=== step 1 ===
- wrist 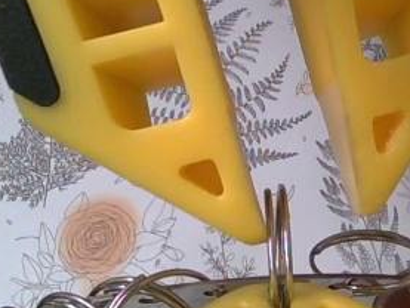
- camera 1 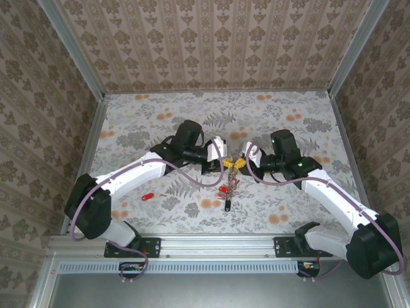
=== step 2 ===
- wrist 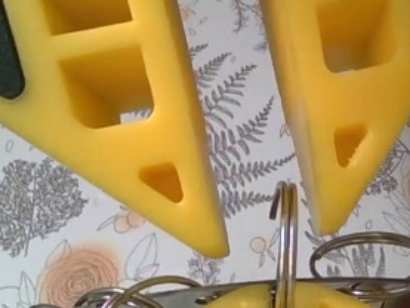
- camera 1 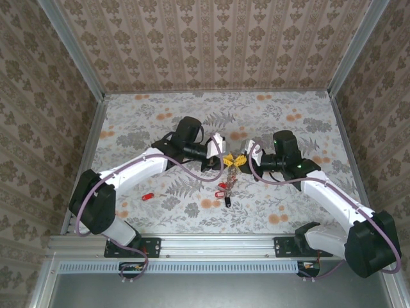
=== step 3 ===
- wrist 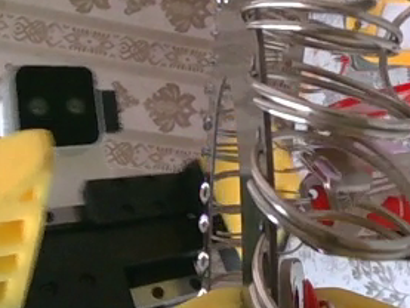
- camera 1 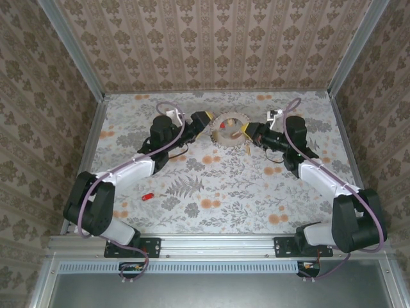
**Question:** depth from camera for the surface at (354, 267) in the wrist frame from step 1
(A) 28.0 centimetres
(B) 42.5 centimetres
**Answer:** A

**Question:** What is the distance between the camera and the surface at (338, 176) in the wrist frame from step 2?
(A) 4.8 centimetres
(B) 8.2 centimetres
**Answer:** B

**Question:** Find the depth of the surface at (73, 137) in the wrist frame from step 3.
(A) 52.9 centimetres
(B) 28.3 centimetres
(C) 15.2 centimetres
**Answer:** B

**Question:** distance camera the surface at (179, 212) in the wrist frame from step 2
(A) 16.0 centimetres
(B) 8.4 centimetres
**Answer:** B

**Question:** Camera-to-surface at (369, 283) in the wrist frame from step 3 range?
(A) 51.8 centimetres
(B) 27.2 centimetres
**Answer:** A

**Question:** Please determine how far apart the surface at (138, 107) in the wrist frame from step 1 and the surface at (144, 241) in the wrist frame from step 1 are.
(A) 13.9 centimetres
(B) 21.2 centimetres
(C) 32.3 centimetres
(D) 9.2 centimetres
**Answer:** B

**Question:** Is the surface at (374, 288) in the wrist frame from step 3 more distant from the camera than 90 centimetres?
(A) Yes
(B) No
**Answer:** B

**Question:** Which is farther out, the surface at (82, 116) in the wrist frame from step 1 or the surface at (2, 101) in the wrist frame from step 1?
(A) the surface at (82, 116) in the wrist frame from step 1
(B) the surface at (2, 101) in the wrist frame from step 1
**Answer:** B

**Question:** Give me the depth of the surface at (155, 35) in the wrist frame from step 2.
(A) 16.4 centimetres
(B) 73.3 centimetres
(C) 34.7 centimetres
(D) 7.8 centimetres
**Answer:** D

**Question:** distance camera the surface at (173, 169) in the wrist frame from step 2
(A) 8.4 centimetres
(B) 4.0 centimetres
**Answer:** A

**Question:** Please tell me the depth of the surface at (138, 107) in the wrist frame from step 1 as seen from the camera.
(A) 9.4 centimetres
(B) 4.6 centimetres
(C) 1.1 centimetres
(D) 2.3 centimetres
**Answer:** A

